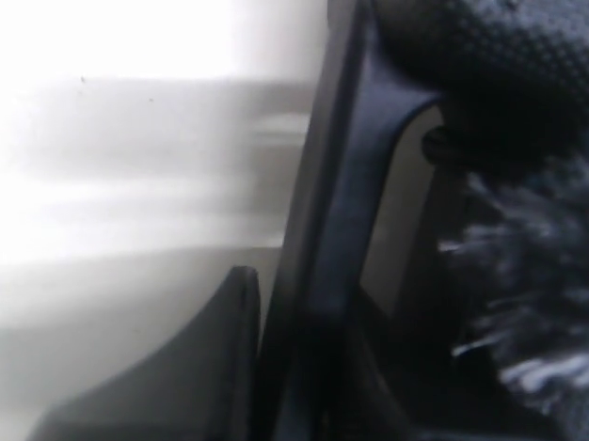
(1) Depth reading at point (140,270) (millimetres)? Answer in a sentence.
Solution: It's about 141 millimetres away.
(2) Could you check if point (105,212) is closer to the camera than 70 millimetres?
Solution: no
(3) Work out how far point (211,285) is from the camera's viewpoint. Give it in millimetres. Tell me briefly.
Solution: Looks like 148 millimetres.
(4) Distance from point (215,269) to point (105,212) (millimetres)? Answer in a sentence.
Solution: I get 37 millimetres.
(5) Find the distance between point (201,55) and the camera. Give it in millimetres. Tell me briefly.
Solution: Roughly 134 millimetres from the viewpoint.
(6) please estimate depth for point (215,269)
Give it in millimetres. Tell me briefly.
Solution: 147 millimetres.
